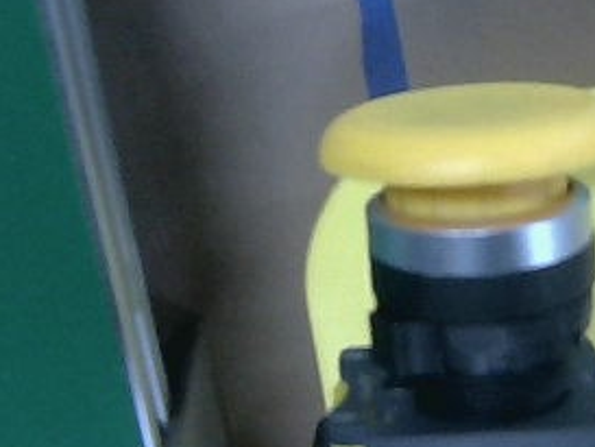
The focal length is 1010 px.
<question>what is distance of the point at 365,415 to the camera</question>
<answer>13.4 cm or so.</answer>
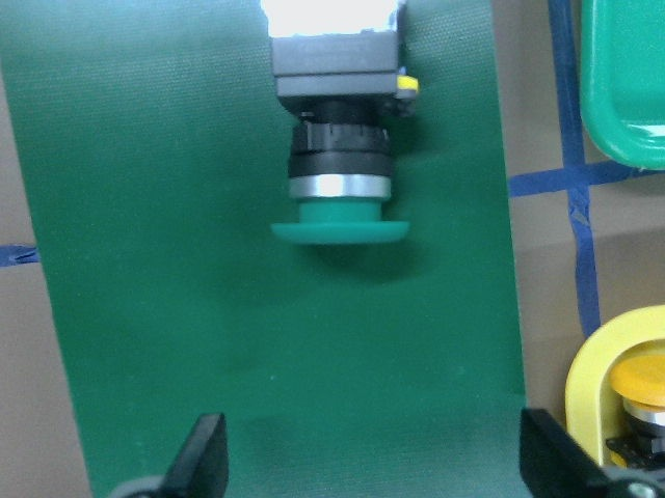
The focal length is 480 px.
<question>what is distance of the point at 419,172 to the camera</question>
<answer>14.9 cm or so.</answer>
